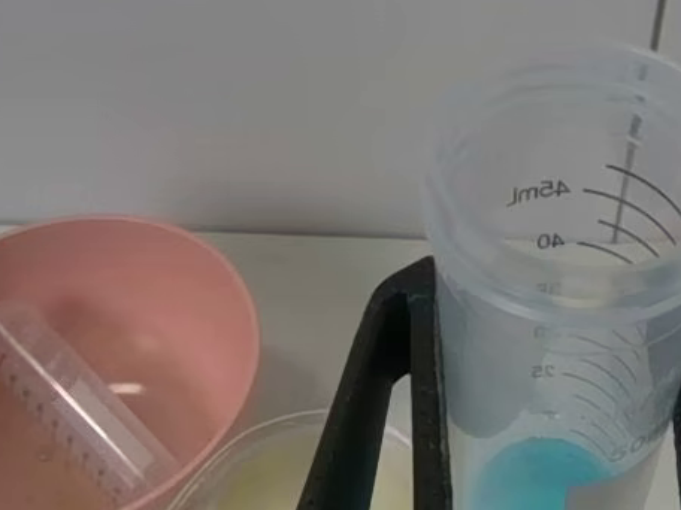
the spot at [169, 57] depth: 0.433 m.
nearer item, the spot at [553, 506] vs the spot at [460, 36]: The spot at [553, 506].
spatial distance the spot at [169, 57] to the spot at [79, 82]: 0.047 m.
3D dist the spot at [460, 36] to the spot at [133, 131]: 0.163 m.
